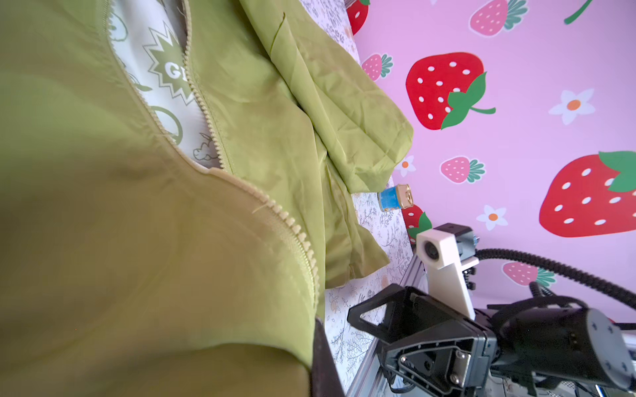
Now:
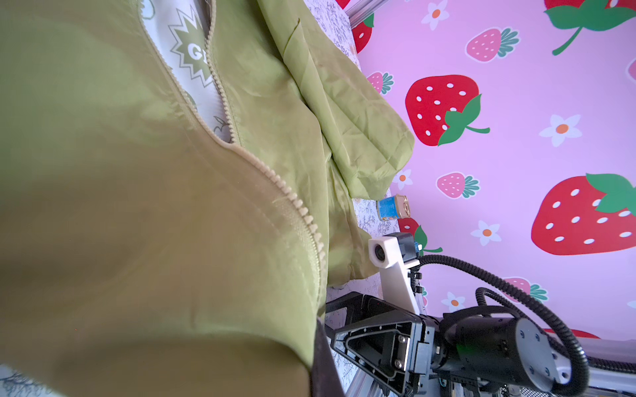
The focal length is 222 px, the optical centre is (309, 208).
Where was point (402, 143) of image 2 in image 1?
[401, 135]
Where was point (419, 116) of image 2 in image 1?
[421, 99]
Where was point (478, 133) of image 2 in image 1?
[484, 114]
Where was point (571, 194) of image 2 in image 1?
[582, 173]
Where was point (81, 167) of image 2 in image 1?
[61, 216]
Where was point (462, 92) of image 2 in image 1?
[466, 71]
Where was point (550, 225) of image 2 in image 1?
[559, 207]
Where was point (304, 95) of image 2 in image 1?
[295, 94]
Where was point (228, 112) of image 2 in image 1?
[212, 129]
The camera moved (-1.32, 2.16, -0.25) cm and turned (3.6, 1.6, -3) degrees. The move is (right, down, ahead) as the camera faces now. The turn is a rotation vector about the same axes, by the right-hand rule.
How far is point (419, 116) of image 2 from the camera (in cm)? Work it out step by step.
Match in image 1: (421, 99)
Lens distortion: small, but non-square pixels can throw off triangulation
Estimated depth: about 63.8 cm
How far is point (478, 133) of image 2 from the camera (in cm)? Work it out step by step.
Match in image 1: (484, 114)
Lens distortion: small
Corrected for the turn = (484, 114) rotated by (-3.6, -1.6, 3) degrees = (474, 140)
Shift in y = 140 - 133 = 7 px, too small to triangulate
Estimated depth: about 56.8 cm
